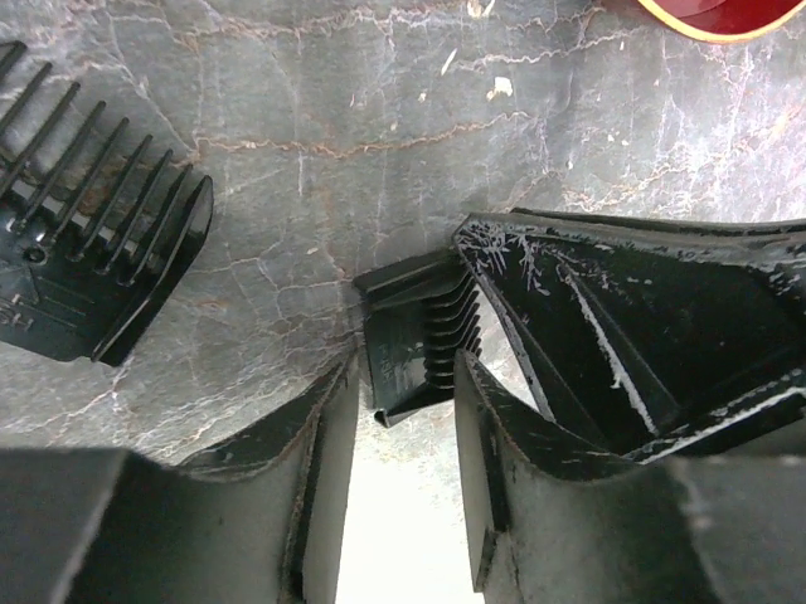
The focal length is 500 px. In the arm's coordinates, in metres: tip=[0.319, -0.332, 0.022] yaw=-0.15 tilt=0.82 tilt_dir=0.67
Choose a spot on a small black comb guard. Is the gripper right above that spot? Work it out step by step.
Small black comb guard: at (422, 342)
Where the gripper would land: (388, 356)
Error right in the image ≈ 0.013 m
Error up in the image ≈ 0.002 m
Image right, in the arm's axes = (cos(yaw), sin(yaw)) = (cos(-0.15), sin(-0.15)) = (0.989, -0.149)
Image up, in the arm's axes = (-sin(yaw), cos(yaw)) = (0.149, 0.989)
Move = error right · image right + error up · image up = 0.013 · (0.989, -0.149) + 0.002 · (0.149, 0.989) = (0.013, 0.000) m
Target = tip + move = (0.319, -0.332) + (0.013, 0.000) = (0.332, -0.332) m
Distance to move = √(0.013² + 0.000²) = 0.013 m
Lined up (within 0.02 m)? 0.013 < 0.02, so yes
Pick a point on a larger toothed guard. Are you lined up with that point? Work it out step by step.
Larger toothed guard: at (95, 264)
Where the gripper would land: (388, 356)
Error right in the image ≈ -0.073 m
Error up in the image ≈ 0.043 m
Image right, in the arm's axes = (cos(yaw), sin(yaw)) = (cos(-0.15), sin(-0.15)) = (0.989, -0.149)
Image up, in the arm's axes = (-sin(yaw), cos(yaw)) = (0.149, 0.989)
Move = error right · image right + error up · image up = -0.073 · (0.989, -0.149) + 0.043 · (0.149, 0.989) = (-0.066, 0.053) m
Target = tip + move = (0.319, -0.332) + (-0.066, 0.053) = (0.253, -0.279) m
Distance to move = √((-0.066)² + 0.053²) = 0.085 m
Lined up (within 0.02 m)? 0.085 ≥ 0.02, so no
